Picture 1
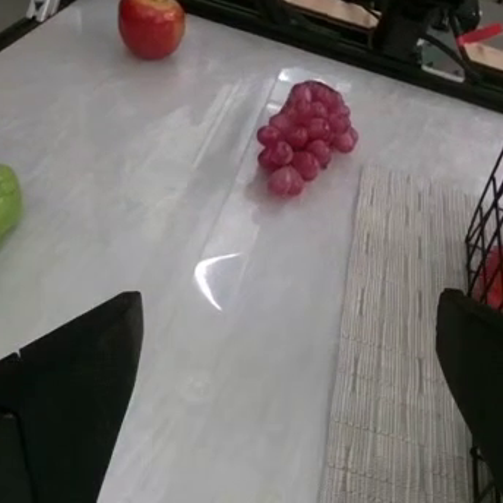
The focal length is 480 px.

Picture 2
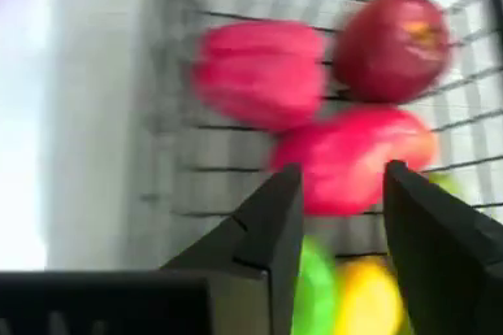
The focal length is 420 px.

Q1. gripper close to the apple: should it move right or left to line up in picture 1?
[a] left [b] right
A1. [a] left

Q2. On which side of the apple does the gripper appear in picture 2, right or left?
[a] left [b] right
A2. [a] left

